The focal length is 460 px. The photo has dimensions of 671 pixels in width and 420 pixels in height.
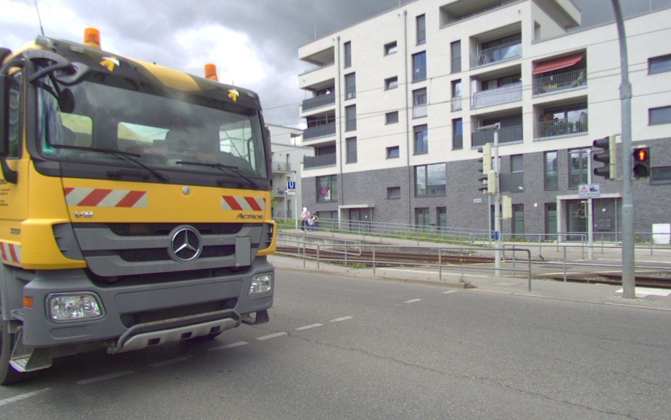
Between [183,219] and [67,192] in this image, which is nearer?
[67,192]

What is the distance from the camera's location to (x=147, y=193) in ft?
13.8

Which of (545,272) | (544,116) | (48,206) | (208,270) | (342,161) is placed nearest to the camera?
(48,206)

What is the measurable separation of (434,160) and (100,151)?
32301mm

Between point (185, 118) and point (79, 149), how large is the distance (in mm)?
1385

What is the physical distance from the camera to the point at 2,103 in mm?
3832

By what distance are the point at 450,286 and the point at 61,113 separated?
26.3 ft

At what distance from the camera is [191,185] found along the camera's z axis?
14.8 ft

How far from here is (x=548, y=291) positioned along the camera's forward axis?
378 inches

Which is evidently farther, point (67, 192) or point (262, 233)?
point (262, 233)

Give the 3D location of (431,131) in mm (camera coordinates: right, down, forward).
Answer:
(7576, -5996, 36188)

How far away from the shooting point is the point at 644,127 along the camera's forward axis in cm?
2662

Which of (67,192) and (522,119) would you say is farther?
(522,119)

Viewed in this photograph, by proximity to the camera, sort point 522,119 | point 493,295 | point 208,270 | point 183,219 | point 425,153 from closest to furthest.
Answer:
1. point 183,219
2. point 208,270
3. point 493,295
4. point 522,119
5. point 425,153

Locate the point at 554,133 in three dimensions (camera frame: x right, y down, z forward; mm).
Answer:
(14291, -4809, 29873)

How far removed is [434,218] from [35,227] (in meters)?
34.0

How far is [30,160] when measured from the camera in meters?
3.65

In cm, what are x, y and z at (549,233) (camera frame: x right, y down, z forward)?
(1423, 155, 3040)

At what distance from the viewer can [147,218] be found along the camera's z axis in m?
4.17

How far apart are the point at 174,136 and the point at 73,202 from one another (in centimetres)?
200

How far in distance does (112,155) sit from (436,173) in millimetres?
37096

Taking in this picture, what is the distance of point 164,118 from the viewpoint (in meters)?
6.30

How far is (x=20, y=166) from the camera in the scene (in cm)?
371
